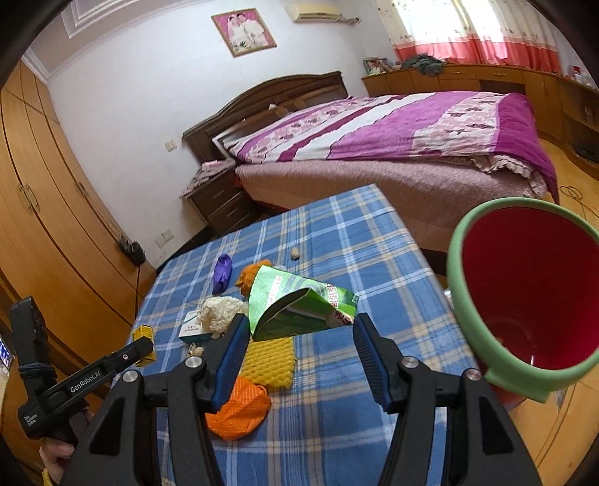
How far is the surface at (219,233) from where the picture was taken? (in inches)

69.5 inches

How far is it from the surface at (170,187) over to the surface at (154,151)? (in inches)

15.0 inches

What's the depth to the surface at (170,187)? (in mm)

1712 millimeters

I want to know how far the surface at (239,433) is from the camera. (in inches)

6.3 inches

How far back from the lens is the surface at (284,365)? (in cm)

20.6 centimeters

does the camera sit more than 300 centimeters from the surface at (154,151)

No

